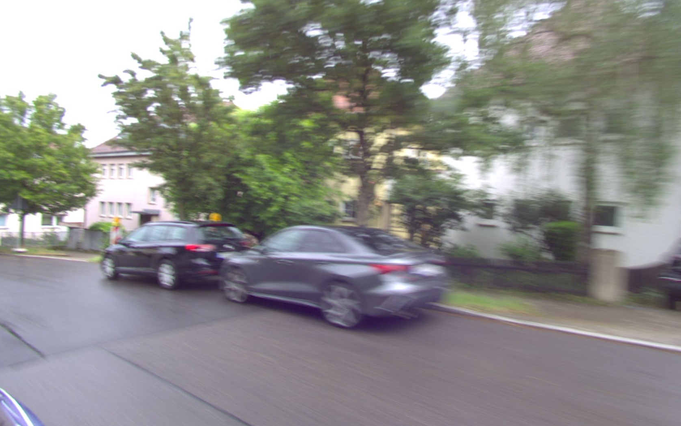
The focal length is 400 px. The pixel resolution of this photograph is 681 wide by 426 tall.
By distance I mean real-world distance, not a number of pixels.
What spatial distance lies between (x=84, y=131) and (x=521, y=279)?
2452 centimetres

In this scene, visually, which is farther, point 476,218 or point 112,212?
point 112,212

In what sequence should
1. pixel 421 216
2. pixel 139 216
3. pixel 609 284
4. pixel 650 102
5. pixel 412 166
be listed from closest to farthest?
pixel 650 102 < pixel 609 284 < pixel 412 166 < pixel 421 216 < pixel 139 216

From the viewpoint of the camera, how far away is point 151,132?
13.7 meters

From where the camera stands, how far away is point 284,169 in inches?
660

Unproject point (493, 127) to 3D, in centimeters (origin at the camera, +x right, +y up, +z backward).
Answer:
(337, 183, -886)

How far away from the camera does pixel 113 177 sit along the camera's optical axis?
1282 inches

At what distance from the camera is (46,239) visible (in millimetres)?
33089

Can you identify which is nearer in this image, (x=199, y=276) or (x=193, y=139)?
(x=199, y=276)

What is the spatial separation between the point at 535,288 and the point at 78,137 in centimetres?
2406

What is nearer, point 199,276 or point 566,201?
point 199,276

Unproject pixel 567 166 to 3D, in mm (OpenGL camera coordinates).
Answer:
(8156, 1598, -14396)

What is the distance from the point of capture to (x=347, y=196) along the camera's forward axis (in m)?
21.0

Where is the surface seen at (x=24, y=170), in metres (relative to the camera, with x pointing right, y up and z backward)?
(-17.18, 2.23, -22.42)

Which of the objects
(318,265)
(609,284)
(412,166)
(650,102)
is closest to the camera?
(318,265)

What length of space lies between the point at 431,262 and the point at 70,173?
22.9m

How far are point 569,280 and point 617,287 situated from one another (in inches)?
65.5

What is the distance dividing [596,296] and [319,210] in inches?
402

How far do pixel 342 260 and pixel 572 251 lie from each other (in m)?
8.71

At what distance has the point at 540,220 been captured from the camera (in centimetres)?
1255

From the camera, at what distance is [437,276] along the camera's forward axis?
565 cm

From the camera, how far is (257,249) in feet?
22.4

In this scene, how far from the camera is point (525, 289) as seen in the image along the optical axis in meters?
10.1
